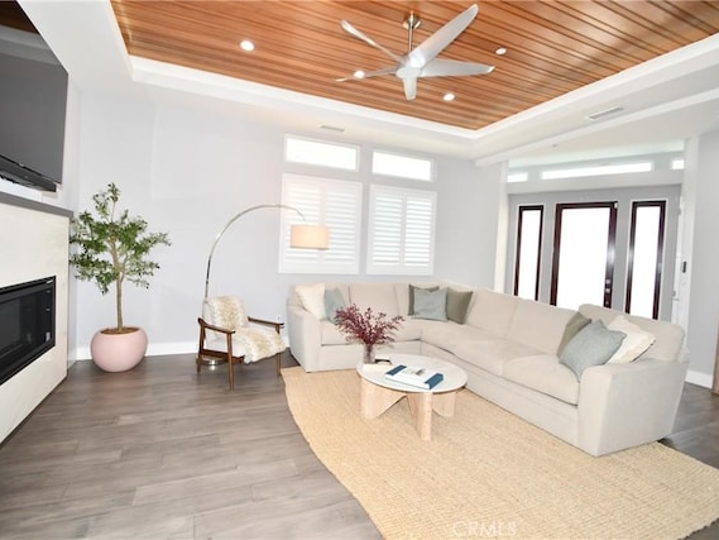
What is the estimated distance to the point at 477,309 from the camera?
4.95m

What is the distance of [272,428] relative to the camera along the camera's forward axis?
2998mm

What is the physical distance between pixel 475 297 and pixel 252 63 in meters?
3.85

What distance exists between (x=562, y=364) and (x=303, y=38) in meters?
3.64

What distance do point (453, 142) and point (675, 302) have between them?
3.63 metres

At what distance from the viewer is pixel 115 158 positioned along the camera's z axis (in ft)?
14.4

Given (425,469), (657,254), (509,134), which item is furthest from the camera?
(657,254)

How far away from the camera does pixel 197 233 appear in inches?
190

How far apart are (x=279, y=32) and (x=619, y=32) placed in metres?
2.85

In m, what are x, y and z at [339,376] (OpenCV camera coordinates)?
(-0.23, 1.19, 4.25)

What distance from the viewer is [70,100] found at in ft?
12.8

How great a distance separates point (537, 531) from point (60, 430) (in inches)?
127

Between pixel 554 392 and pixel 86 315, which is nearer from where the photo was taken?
pixel 554 392

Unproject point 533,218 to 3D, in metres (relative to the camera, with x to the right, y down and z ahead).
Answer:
(3.77, -1.13, 8.36)

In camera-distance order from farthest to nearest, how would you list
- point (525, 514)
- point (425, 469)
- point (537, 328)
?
1. point (537, 328)
2. point (425, 469)
3. point (525, 514)

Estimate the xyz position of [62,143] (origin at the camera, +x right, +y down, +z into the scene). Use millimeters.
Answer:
(-2568, -1092, 3178)

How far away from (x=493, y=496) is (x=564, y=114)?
423 cm

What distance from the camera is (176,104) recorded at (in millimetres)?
4512

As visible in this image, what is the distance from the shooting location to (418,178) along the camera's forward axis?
638 cm

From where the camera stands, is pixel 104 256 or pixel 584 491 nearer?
pixel 584 491

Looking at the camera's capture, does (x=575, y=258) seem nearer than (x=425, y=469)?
No

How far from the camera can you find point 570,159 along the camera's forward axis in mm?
7545

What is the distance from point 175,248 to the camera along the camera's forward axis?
15.5 feet
